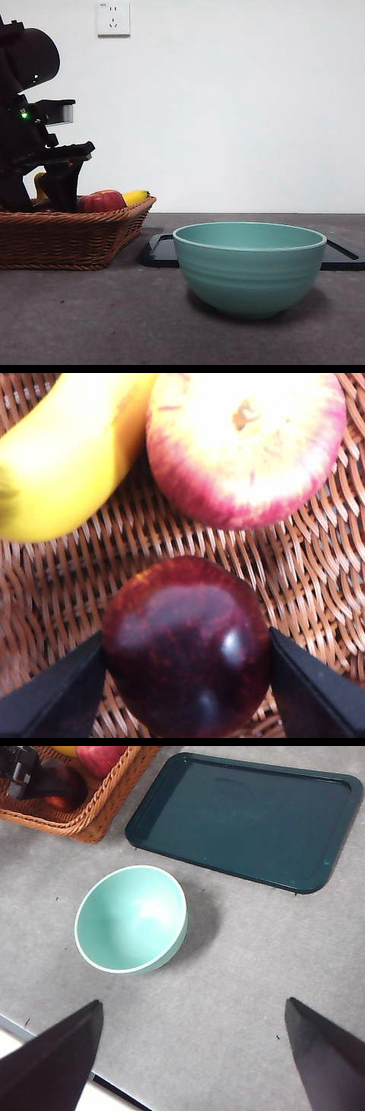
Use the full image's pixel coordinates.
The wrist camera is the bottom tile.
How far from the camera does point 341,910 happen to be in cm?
34.2

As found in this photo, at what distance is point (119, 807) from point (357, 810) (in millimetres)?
306

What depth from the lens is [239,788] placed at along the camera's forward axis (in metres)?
0.441

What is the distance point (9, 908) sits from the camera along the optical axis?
1.553ft

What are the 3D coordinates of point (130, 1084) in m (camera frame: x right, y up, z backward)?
(-0.050, -0.150, -0.332)

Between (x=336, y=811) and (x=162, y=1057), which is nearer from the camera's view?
(x=162, y=1057)

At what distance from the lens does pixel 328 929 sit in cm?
33.8

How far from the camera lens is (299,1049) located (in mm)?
107

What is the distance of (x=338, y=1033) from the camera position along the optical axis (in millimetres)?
92

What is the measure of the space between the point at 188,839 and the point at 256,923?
145 mm

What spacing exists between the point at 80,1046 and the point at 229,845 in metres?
0.346

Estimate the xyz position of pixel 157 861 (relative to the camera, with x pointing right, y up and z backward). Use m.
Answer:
(-0.031, 0.086, -0.436)

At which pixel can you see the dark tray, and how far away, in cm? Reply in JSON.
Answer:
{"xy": [248, 818], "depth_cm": 41.7}

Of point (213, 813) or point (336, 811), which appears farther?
point (213, 813)

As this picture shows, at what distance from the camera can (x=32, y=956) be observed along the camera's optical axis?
0.429 meters

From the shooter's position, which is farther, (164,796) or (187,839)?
(164,796)

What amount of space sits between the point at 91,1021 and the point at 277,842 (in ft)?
1.112

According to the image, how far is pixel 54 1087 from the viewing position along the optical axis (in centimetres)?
9.0
